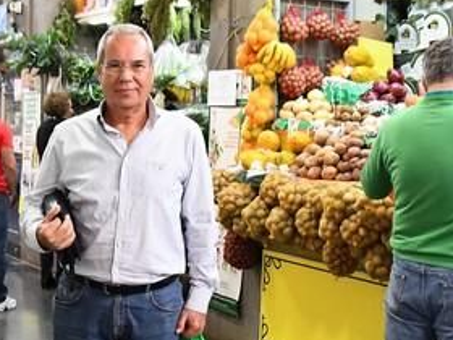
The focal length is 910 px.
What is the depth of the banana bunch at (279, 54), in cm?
524.6
